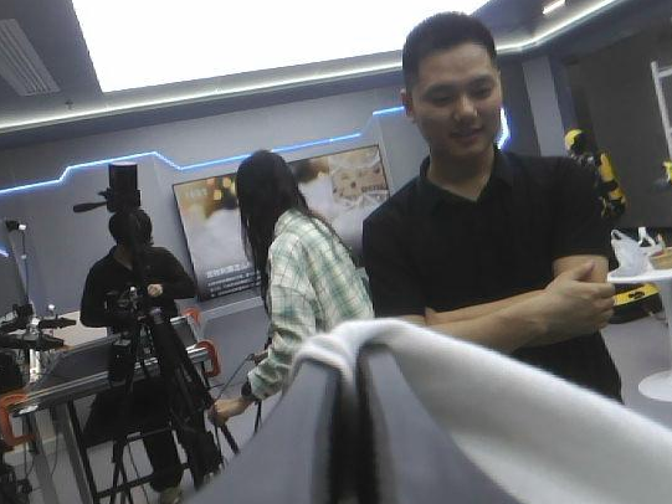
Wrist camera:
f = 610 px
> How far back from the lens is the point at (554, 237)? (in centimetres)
102.7 centimetres
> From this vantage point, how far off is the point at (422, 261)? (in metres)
1.038 metres
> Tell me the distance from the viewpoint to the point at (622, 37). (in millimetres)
5059 millimetres
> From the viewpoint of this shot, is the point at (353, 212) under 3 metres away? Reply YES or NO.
NO
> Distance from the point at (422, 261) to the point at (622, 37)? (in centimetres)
495.0 centimetres
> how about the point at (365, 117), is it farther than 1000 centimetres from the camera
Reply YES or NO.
NO
